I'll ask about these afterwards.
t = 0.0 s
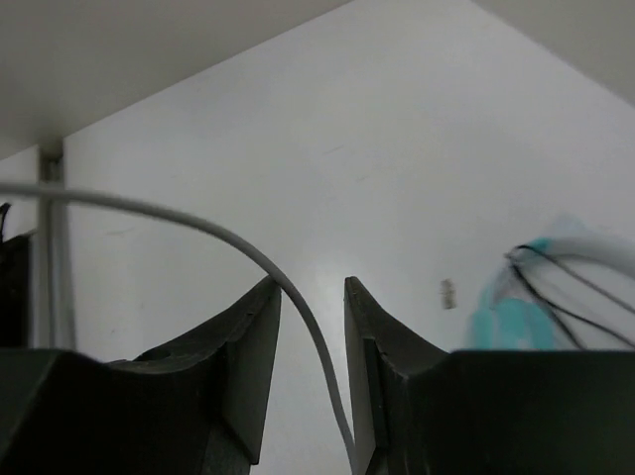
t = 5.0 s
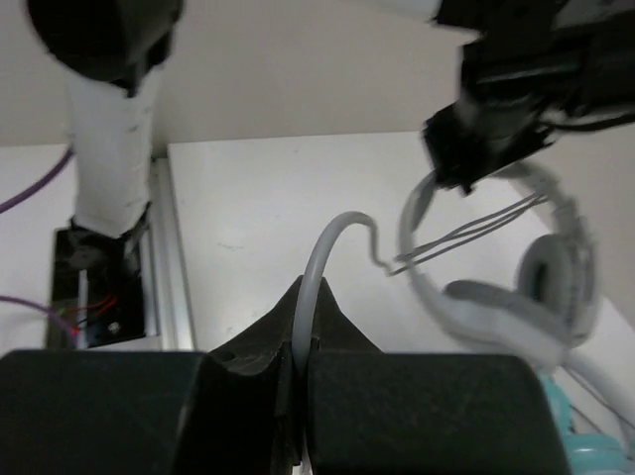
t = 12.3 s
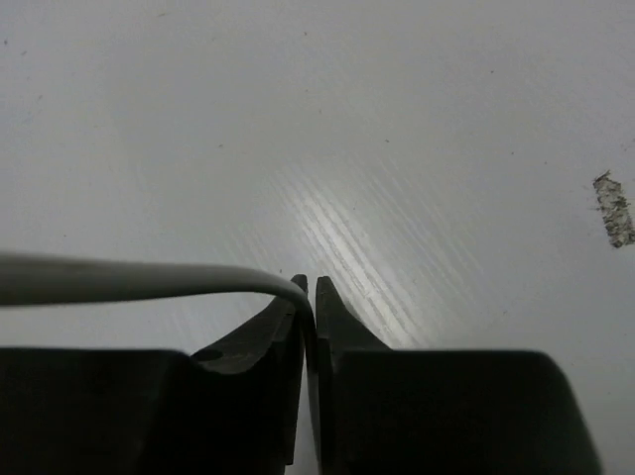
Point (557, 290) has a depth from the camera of 0.146 meters.
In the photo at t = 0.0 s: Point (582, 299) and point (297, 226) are 0.298 meters apart.
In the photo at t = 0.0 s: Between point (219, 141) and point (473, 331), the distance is 0.432 meters.
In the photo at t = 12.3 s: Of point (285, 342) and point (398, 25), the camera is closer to point (285, 342).
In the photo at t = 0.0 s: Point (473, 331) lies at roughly 0.303 meters from the camera.
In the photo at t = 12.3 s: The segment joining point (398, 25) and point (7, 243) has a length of 0.245 meters.
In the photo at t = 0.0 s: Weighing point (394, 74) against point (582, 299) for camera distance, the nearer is point (582, 299).
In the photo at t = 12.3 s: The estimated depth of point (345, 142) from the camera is 0.188 meters.
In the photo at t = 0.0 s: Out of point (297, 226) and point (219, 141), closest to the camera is point (297, 226).
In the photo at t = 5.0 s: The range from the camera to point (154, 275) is 0.557 meters.
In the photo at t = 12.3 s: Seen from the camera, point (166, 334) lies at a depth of 0.175 meters.
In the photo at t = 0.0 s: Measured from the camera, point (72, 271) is 0.496 meters away.
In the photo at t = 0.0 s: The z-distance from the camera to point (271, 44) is 0.669 meters.
